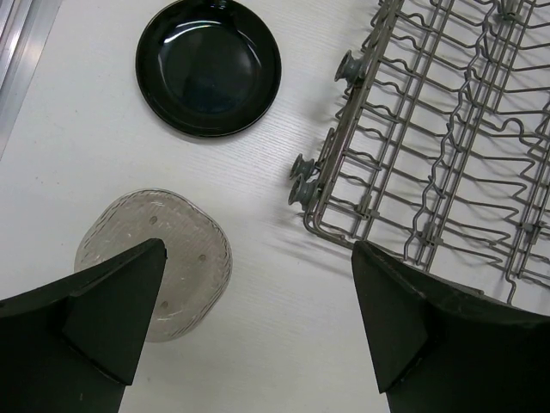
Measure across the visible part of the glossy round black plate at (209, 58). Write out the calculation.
Actual span ≈ 15.3 cm
Edge pixels: (136, 68), (280, 68)
Span in the image = 280 - 136 = 144 px
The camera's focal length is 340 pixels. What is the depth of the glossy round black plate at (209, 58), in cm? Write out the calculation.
Distance = focal length × actual span / span in the image = 340 × 15.3 / 144 = 36.1 cm
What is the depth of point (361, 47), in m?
0.389
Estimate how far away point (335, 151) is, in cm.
29.8
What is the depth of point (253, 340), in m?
0.369
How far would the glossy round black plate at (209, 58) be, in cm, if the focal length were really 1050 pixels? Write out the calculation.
Distance = focal length × actual span / span in the image = 1050 × 15.3 / 144 = 111.6 cm
